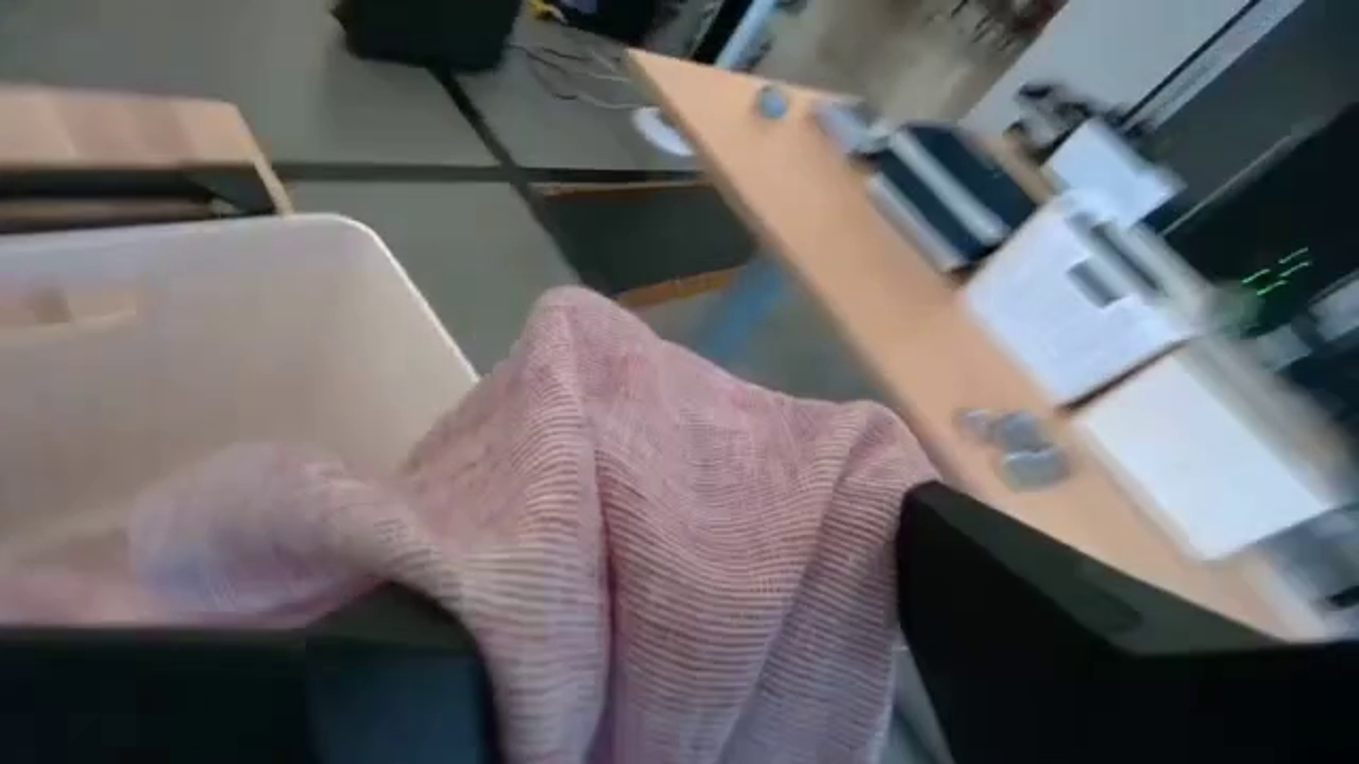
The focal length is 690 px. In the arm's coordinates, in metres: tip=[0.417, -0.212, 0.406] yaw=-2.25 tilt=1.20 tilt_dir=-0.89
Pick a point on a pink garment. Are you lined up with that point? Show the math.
Pink garment: pixel (682, 574)
Spot straight below the gripper: (746, 501)
Error right in the image: about -0.015 m
Error up in the image: about -0.020 m
Image right, in the arm's axes = (cos(yaw), sin(yaw)) = (cos(-2.25), sin(-2.25)) = (-0.628, -0.778)
Image up, in the arm's axes = (-sin(yaw), cos(yaw)) = (0.778, -0.628)
Move = error right * image right + error up * image up = -0.015 * (-0.628, -0.778) + (-0.020) * (0.778, -0.628) = (-0.006, 0.024) m
Target = tip + move = (0.417, -0.212) + (-0.006, 0.024) = (0.411, -0.188) m
Length of the move = sqrt((-0.006)^2 + 0.024^2) = 0.025 m
Lined up (within 0.02 m)? 0.025 >= 0.02, so no
